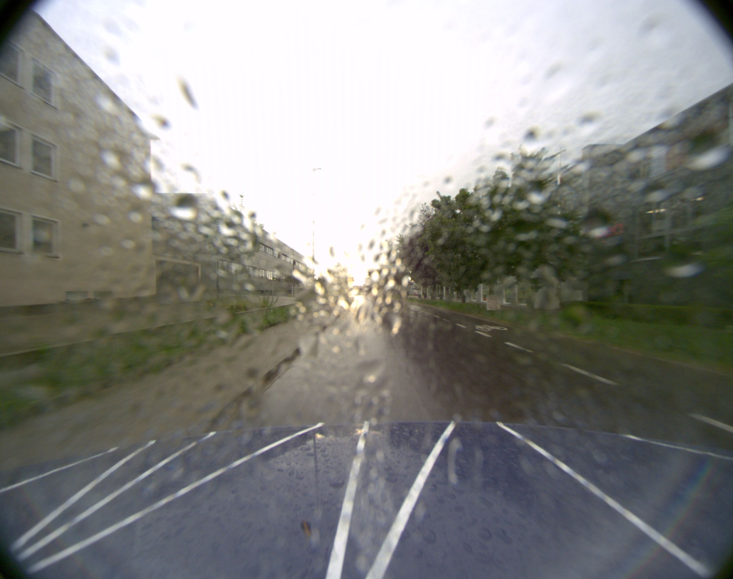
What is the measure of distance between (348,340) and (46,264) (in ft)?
45.2

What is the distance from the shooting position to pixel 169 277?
18333 mm

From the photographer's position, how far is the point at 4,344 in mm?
4837

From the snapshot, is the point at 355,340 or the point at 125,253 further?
the point at 125,253

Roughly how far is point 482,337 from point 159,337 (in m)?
11.2

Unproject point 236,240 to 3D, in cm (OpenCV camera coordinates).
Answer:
(-627, -247, 1228)

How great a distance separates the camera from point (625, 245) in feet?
41.8

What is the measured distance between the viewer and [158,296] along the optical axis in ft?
55.1

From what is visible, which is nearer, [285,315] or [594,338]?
[594,338]

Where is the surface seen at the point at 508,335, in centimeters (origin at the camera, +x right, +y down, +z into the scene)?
(500, 152, 917)

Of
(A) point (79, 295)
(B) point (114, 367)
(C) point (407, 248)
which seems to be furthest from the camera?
(C) point (407, 248)

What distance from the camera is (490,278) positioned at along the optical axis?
41.1 ft

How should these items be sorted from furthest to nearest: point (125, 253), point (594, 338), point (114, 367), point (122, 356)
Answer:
point (125, 253)
point (594, 338)
point (122, 356)
point (114, 367)

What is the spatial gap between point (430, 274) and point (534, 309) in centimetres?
968

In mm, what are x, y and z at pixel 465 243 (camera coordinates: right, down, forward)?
(4579, -2280, 12122)

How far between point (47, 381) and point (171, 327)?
373 cm

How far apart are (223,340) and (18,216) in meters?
11.4

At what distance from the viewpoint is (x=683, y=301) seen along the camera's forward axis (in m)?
10.4

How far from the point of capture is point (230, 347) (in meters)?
7.10

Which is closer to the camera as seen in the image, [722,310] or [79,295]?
[722,310]

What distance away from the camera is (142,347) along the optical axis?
497 centimetres

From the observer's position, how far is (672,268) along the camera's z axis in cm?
1078

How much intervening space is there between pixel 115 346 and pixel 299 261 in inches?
2466
